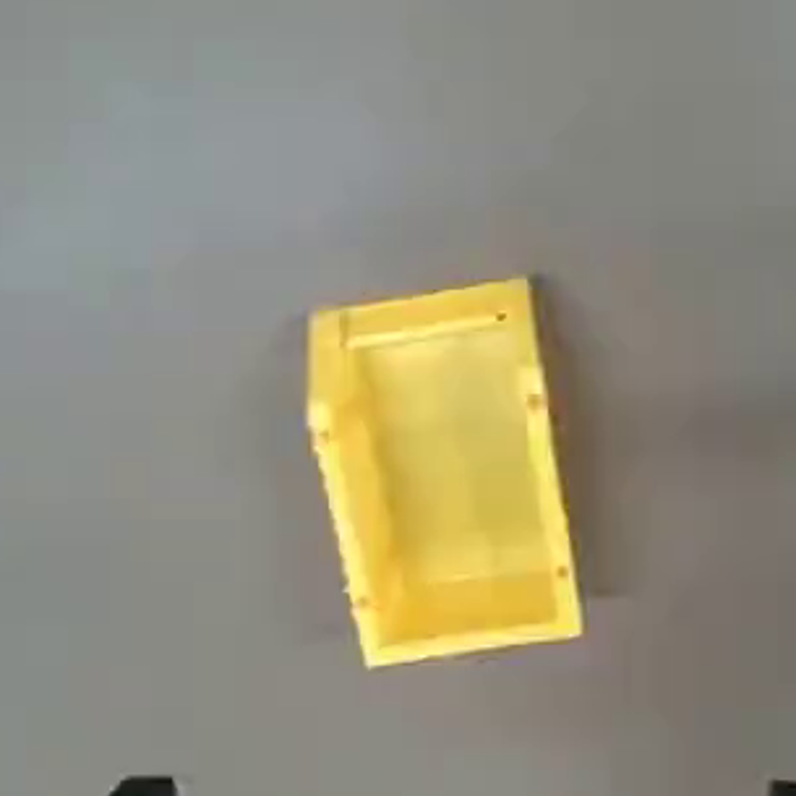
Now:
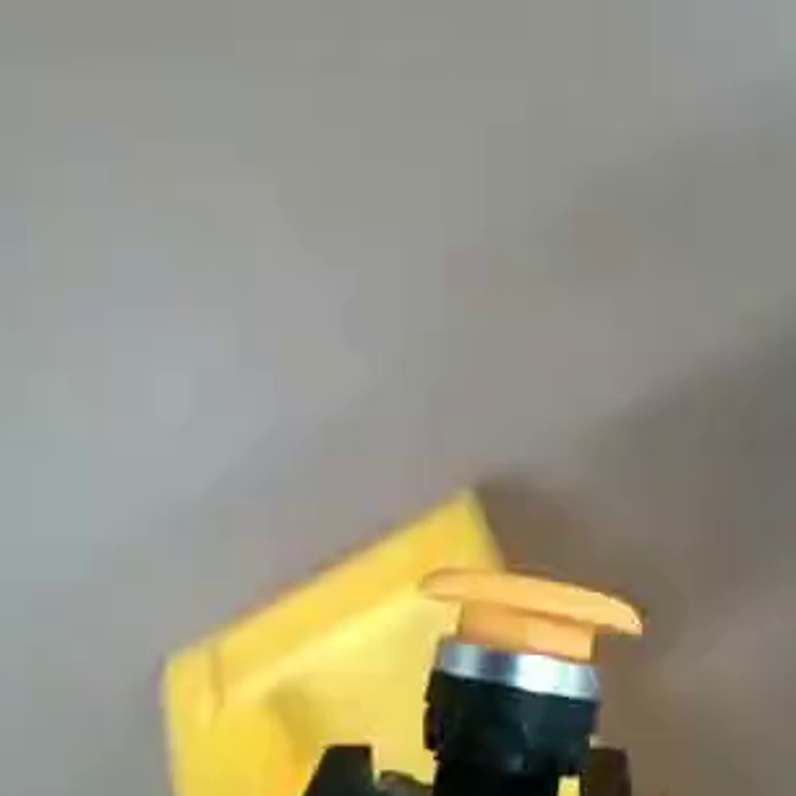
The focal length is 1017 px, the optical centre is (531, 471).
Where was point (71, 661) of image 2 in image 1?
[217, 332]
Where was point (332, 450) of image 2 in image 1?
[421, 257]
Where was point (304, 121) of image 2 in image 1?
[472, 50]
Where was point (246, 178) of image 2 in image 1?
[425, 73]
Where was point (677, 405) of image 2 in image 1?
[636, 301]
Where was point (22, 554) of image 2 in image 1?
[210, 256]
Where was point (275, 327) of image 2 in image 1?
[412, 170]
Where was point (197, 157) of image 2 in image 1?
[400, 50]
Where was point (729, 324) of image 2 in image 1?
[683, 263]
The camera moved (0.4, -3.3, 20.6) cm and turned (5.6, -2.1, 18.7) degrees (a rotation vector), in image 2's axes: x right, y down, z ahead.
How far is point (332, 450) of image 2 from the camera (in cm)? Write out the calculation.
In image 1: (421, 257)
Lens distortion: small
Without the rotation = (421, 257) rotated by (-5.6, 2.1, -18.7) degrees = (414, 397)
Parallax in x = 414 − 332 = 82 px
Pixels from centre = 414 − 531 = -117 px
Depth = (focal length × move right − pixels from centre × move ahead) ÷ parallax = (1017 × 0.4 − (-117) × 20.6) ÷ 82 = (406.8 − (-2410.2)) ÷ 82 = 2817 ÷ 82 = 34.4 cm
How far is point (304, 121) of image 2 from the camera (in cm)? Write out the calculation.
In image 1: (472, 50)
Lens distortion: small
Without the rotation = (472, 50) rotated by (-5.6, 2.1, -18.7) degrees = (399, 195)
Parallax in x = 399 − 304 = 95 px
Pixels from centre = 399 − 531 = -132 px
Depth = (focal length × move right − pixels from centre × move ahead) ÷ parallax = (1017 × 0.4 − (-132) × 20.6) ÷ 95 = (406.8 − (-2719.2)) ÷ 95 = 3126 ÷ 95 = 32.9 cm
